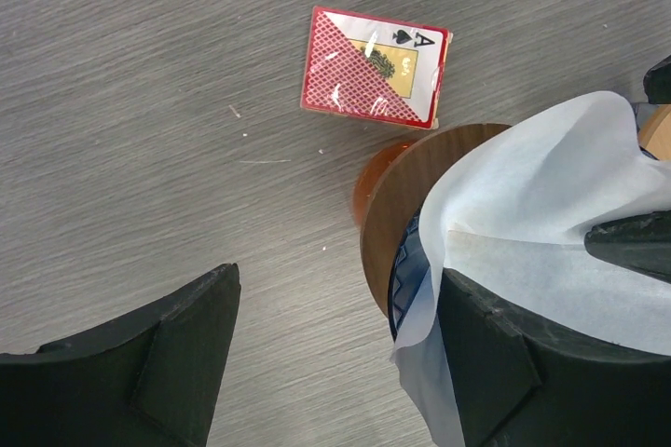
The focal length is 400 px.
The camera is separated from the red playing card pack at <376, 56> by 10.5 inches.
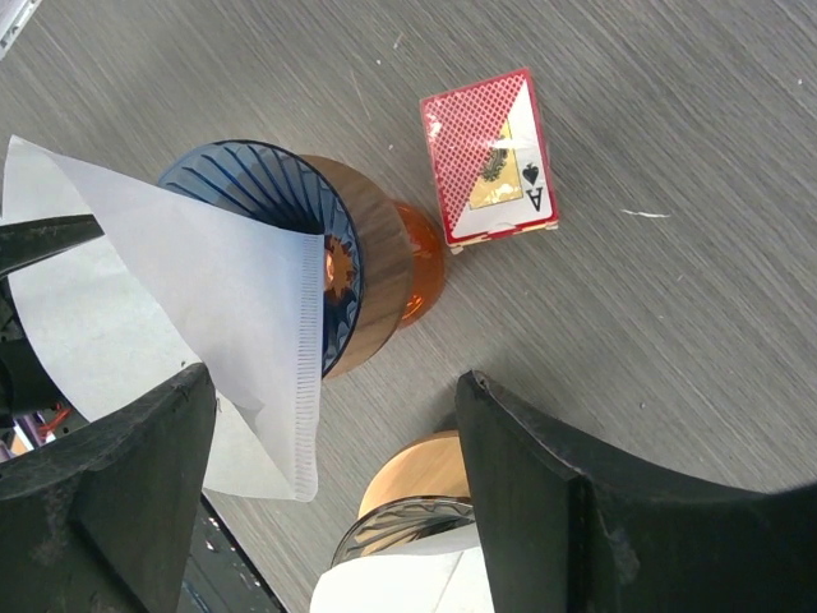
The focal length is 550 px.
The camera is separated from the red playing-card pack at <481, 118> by 12.8 inches.
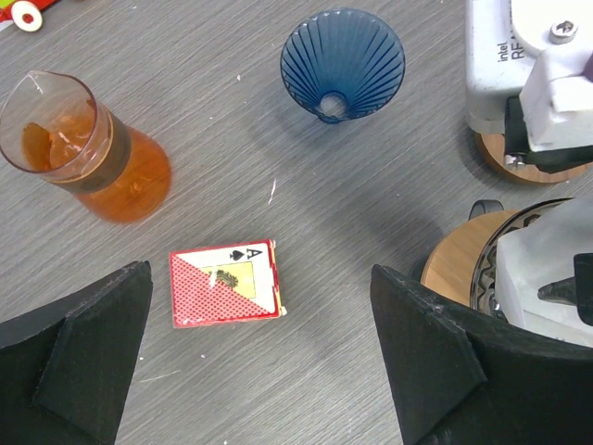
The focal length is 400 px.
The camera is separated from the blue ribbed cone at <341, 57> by 13.7 inches.
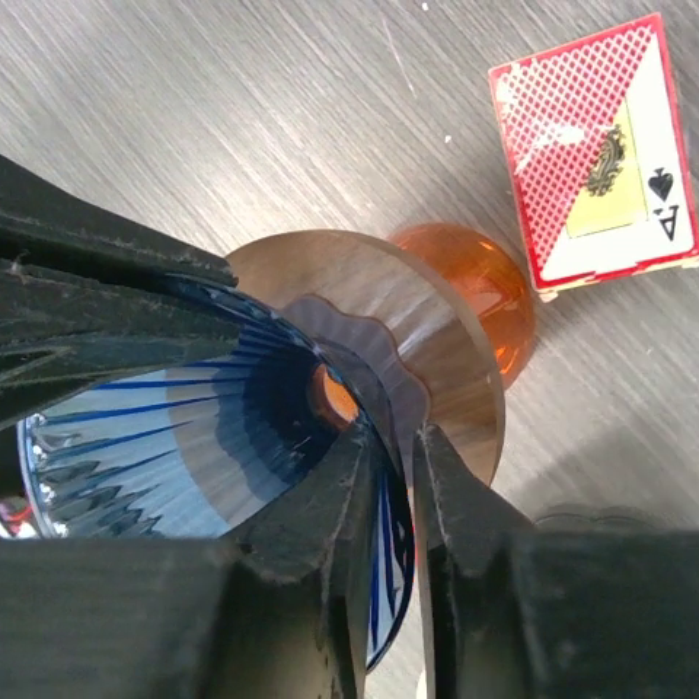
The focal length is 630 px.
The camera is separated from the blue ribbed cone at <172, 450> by 6.7 inches.
